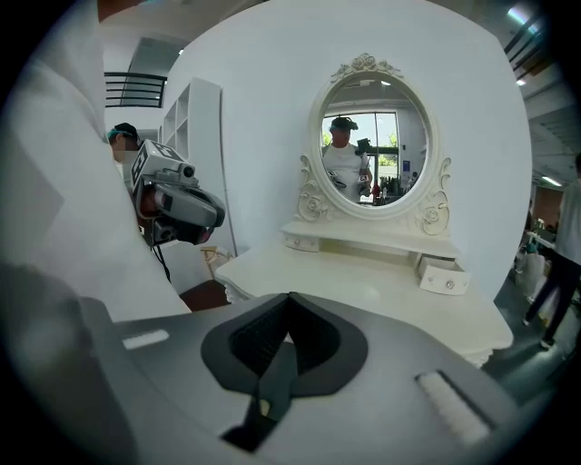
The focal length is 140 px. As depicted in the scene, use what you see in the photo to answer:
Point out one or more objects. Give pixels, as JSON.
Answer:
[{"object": "little white box", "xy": [445, 277]}]

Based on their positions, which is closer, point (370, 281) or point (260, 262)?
point (370, 281)

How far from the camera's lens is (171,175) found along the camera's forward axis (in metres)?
0.162

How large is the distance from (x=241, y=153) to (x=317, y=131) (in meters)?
0.556

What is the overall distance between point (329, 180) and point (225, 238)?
929mm

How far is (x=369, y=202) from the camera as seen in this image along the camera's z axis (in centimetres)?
54.9

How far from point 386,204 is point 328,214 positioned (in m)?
0.262

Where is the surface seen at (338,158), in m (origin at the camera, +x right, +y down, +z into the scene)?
(0.215, -0.327, 0.564)

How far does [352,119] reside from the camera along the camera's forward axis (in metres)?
0.483

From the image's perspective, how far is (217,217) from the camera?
15.8cm

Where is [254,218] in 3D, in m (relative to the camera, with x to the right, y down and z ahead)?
(-0.257, -0.085, 0.951)

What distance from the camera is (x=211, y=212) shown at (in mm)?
149

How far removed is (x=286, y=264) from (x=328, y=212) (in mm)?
306

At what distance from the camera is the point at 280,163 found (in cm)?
70.9

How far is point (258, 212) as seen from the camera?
912 millimetres

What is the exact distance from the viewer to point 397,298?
0.311m

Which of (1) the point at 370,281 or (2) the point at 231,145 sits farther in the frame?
(2) the point at 231,145

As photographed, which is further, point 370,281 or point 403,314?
point 370,281
